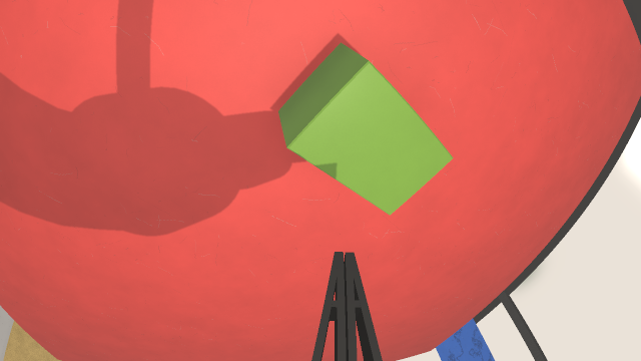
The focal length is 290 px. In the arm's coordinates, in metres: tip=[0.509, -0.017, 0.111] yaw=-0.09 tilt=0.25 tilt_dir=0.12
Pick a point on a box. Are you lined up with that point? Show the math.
Box: pixel (362, 131)
Going straight down, the gripper lands at: (300, 136)
Gap right in the image ≈ 0.027 m
Gap up in the image ≈ 0.029 m
Image right, in the arm's axes = (cos(yaw), sin(yaw)) = (cos(-0.09), sin(-0.09)) = (0.996, -0.090)
Image up, in the arm's axes = (-sin(yaw), cos(yaw)) = (0.090, 0.996)
Move = gap right * image right + gap up * image up = 0.027 * (0.996, -0.090) + 0.029 * (0.090, 0.996) = (0.030, 0.026) m
New position = tip + move = (0.509, -0.017) + (0.030, 0.026) = (0.539, 0.009) m
Length of the move = sqrt(0.030^2 + 0.026^2) = 0.040 m
Lined up (within 0.02 m)? 0.040 >= 0.02, so no
